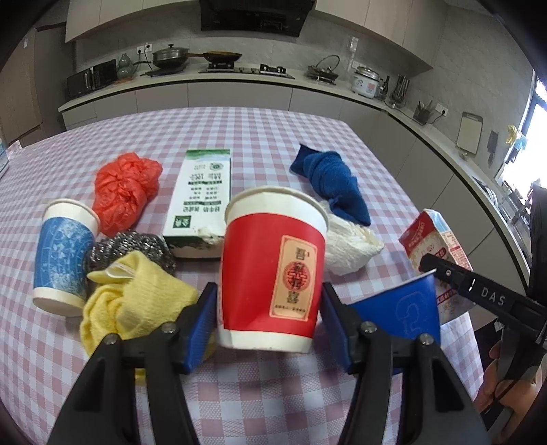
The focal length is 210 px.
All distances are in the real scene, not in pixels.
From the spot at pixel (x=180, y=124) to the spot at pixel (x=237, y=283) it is 39.8 centimeters.
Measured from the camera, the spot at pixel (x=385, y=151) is 151.9 centimeters away.
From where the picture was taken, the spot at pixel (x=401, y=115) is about 131.8 centimeters away.
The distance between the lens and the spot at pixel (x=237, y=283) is 9.4 centimeters.
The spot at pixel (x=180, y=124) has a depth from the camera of 36.1 centimeters.
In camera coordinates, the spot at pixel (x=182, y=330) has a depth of 7.6 centimeters.
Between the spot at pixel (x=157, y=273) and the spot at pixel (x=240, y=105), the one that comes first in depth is the spot at pixel (x=157, y=273).
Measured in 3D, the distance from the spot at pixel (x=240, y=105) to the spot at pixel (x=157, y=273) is 160.1 centimeters.
